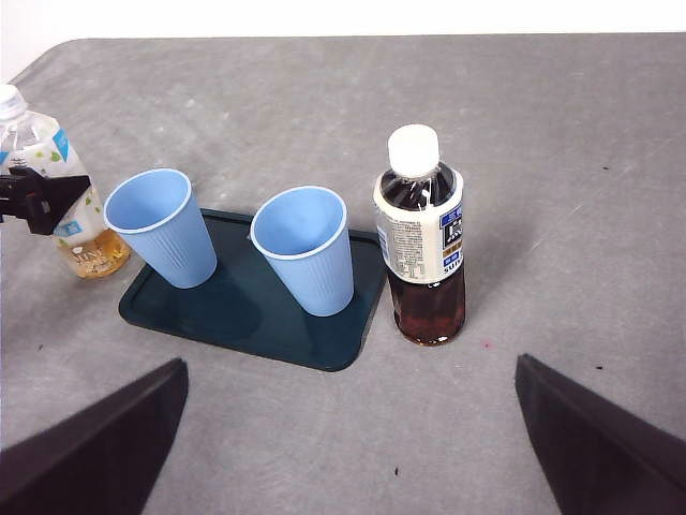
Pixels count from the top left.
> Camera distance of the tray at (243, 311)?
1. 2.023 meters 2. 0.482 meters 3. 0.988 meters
2
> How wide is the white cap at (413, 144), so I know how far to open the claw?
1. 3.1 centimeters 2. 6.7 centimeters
1
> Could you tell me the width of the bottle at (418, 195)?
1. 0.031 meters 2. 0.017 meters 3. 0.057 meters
3
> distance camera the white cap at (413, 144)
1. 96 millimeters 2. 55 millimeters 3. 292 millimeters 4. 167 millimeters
3
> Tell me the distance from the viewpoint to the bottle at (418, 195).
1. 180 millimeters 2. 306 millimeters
2
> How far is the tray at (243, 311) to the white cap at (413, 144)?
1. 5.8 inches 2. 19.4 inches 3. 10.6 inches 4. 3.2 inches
3
